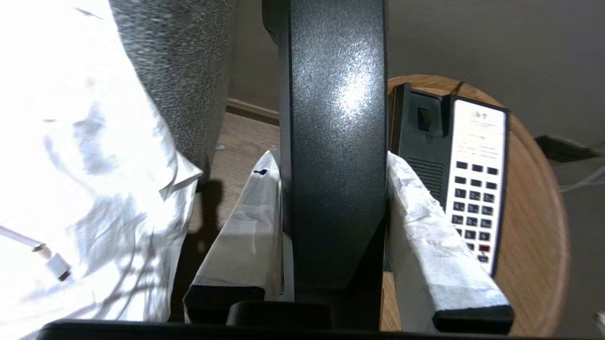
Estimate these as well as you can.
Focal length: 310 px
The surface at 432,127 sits 353 mm from the camera.
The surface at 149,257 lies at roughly 337 mm from the camera.
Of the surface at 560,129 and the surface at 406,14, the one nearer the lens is the surface at 406,14.
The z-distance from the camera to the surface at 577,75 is 516 mm.
